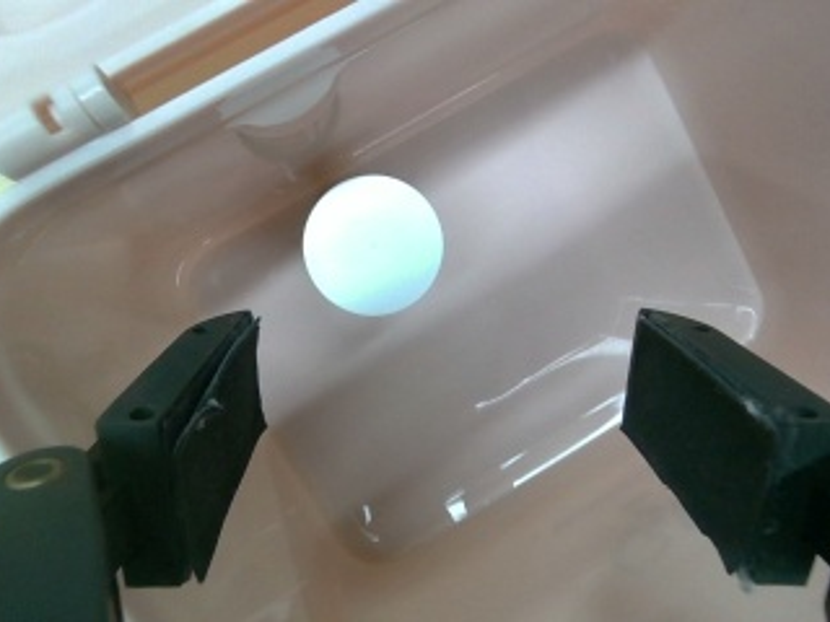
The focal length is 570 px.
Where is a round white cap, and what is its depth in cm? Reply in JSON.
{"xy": [372, 242], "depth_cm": 16.0}
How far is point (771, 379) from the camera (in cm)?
7.6
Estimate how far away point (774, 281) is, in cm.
22.7
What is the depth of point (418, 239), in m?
0.16
